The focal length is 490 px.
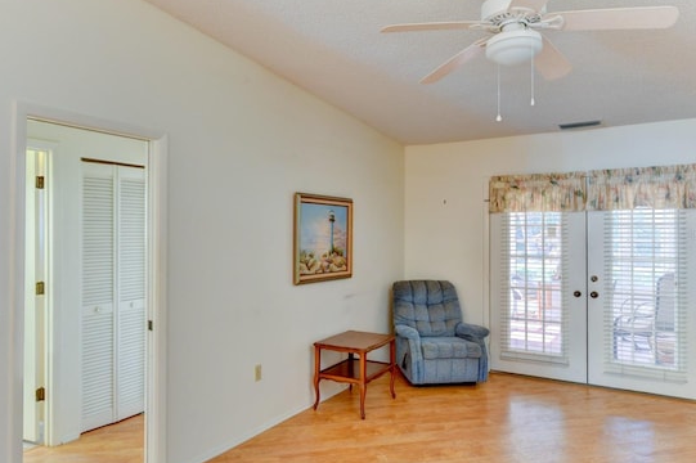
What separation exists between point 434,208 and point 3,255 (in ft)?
14.2

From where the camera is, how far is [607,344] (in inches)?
185

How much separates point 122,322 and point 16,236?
68.8 inches

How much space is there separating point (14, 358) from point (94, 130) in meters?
1.16

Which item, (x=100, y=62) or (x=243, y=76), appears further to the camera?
(x=243, y=76)

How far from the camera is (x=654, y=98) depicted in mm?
3882

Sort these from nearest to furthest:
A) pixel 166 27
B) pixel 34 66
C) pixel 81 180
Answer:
pixel 34 66
pixel 166 27
pixel 81 180

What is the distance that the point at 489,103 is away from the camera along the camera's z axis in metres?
4.05

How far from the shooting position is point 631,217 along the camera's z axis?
459 cm

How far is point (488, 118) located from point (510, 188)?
94 centimetres

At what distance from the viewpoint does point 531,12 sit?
1900 mm

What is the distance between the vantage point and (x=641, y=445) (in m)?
3.45

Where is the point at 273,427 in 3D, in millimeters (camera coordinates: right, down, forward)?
(-562, 1471, 3614)

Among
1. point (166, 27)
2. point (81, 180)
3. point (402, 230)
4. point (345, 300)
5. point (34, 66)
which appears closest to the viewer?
point (34, 66)

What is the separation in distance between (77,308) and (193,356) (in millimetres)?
1043

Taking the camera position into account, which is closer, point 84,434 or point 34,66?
point 34,66

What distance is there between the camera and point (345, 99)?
418 centimetres

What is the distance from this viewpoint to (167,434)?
2.78 meters

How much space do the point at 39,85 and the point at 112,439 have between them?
2.43 m

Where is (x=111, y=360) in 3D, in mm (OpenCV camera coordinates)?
(-1797, 981, 3603)

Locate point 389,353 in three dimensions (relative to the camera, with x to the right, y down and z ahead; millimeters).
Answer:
(439, 1312, 5266)

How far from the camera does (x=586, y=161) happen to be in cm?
483

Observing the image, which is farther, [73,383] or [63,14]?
[73,383]
